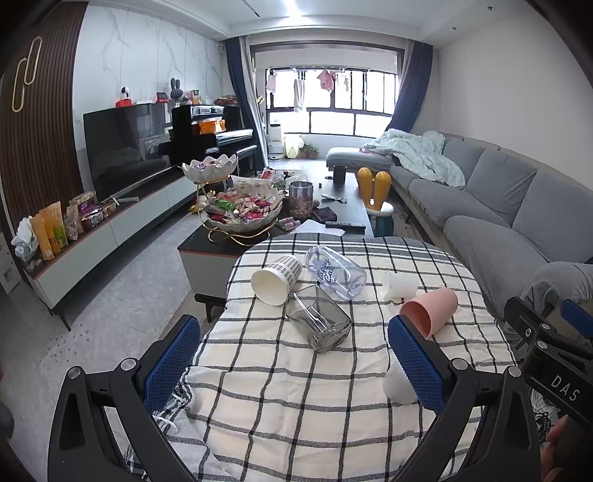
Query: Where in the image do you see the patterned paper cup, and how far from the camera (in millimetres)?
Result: x=276, y=279, 378 mm
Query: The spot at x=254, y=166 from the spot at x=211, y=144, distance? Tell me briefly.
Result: Around 1210 mm, point to point.
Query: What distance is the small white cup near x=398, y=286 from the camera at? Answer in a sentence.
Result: It's roughly 391 mm from the lens.
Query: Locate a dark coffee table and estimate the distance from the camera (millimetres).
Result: x=192, y=241, 780 mm
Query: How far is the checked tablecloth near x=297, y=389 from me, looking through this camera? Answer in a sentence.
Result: I'd estimate 269 mm.
